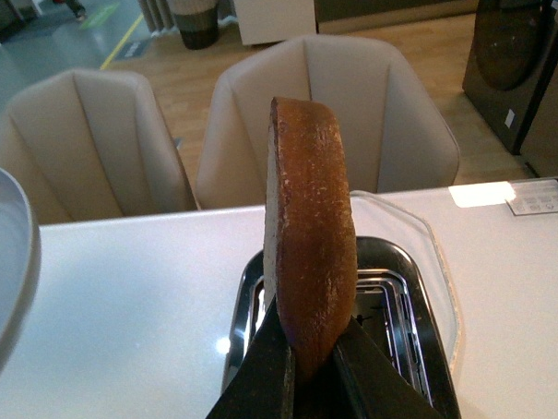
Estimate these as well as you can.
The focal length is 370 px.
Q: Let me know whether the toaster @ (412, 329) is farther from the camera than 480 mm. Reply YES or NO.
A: NO
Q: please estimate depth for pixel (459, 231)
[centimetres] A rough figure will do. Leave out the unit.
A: 54
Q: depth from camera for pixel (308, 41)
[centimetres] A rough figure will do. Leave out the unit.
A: 70
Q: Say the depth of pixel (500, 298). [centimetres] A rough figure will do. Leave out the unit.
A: 46
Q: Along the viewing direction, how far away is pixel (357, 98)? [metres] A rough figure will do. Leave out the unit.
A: 0.71
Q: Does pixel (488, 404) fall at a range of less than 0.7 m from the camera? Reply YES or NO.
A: YES
